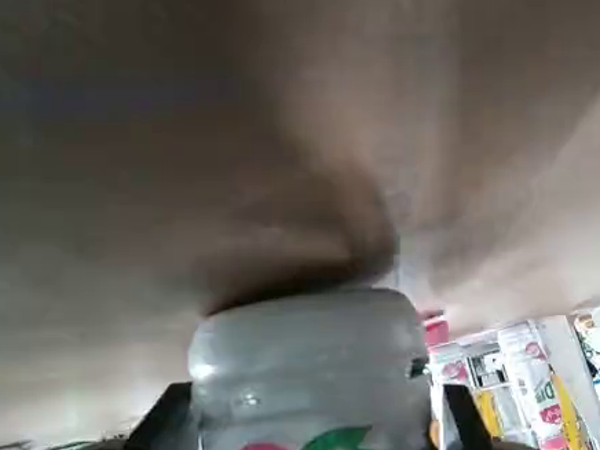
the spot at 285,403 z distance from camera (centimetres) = 12.1
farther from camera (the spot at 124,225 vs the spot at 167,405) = spot at 167,405
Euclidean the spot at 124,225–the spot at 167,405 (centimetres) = 7.7
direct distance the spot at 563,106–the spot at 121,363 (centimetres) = 19.4
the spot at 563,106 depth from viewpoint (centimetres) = 7.2
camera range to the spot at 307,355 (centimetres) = 12.3
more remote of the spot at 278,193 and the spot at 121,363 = spot at 121,363
